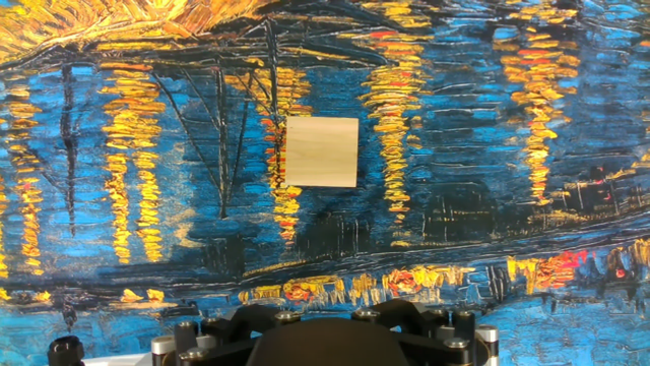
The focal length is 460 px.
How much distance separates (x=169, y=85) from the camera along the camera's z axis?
17.32 inches

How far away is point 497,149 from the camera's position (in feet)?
1.459

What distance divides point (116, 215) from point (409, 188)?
0.284m

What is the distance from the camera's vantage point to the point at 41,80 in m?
0.437

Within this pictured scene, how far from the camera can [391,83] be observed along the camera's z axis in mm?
439

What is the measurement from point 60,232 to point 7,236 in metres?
0.051

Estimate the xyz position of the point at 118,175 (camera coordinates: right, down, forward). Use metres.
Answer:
(-0.202, -0.014, 0.441)

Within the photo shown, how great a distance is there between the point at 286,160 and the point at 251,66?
4.56 inches

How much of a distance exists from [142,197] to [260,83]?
15.7 centimetres

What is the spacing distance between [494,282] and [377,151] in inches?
6.70

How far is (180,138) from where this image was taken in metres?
0.442

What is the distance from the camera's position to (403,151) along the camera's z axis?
1.463ft

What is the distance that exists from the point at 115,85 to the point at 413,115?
287 millimetres

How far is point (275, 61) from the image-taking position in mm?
443

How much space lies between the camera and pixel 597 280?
452 millimetres

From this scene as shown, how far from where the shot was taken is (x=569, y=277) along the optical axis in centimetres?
45.1

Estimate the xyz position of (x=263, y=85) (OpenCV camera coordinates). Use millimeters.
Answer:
(-63, -100, 443)

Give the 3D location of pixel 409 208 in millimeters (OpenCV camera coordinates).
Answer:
(79, 19, 447)
